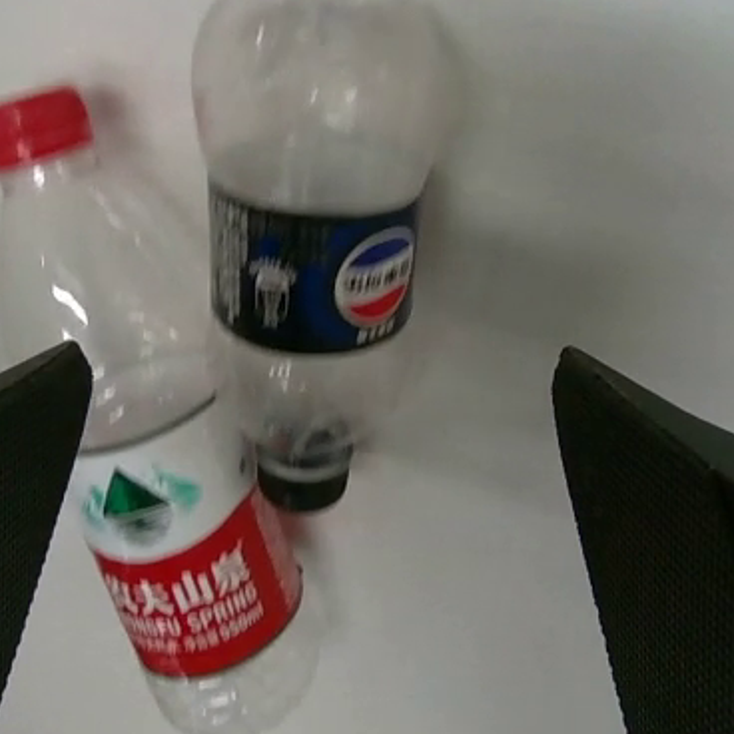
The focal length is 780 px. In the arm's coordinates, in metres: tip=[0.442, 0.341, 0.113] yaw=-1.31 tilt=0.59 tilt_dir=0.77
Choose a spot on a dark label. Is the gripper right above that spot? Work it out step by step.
Dark label: pixel (304, 282)
Where the gripper would land: (396, 262)
Offset right in the picture ≈ -0.019 m
Offset up in the picture ≈ -0.003 m
Picture right, in the arm's axes = (cos(yaw), sin(yaw)) = (cos(-1.31), sin(-1.31)) = (0.258, -0.966)
Picture up, in the arm's axes = (-sin(yaw), cos(yaw)) = (0.966, 0.258)
Move = offset right * picture right + offset up * picture up = -0.019 * (0.258, -0.966) + (-0.003) * (0.966, 0.258) = (-0.008, 0.018) m
New position = tip + move = (0.442, 0.341) + (-0.008, 0.018) = (0.434, 0.359) m
Length of the move = sqrt((-0.008)^2 + 0.018^2) = 0.01970 m
Lined up (within 0.02 m)? 0.01970 < 0.02, so yes
